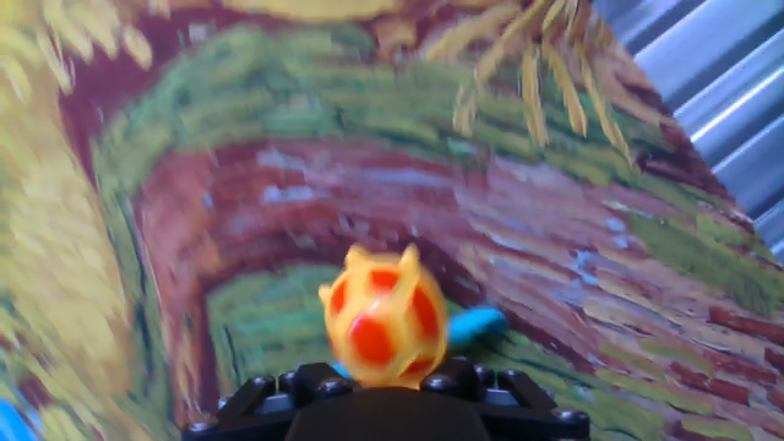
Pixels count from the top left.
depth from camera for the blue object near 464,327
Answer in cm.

32cm

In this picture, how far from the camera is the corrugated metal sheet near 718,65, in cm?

32cm

